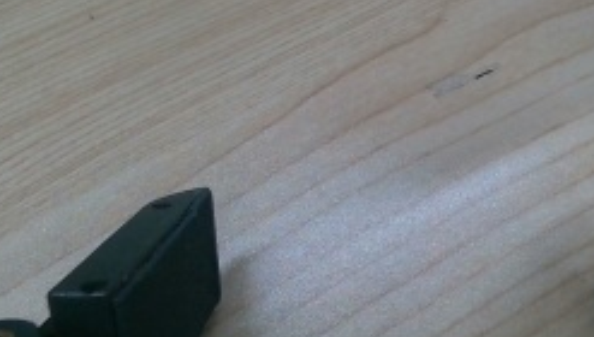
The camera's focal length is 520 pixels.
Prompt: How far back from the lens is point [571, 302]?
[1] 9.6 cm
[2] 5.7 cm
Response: [1]

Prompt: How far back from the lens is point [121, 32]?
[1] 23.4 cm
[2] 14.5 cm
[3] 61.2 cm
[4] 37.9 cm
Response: [2]

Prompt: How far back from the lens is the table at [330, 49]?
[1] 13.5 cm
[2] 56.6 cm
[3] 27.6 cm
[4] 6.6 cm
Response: [1]

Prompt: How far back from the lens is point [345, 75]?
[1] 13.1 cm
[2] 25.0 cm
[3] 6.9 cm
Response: [1]

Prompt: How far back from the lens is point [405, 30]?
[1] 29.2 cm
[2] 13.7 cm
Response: [2]

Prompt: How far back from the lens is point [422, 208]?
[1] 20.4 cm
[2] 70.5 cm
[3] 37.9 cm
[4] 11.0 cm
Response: [4]

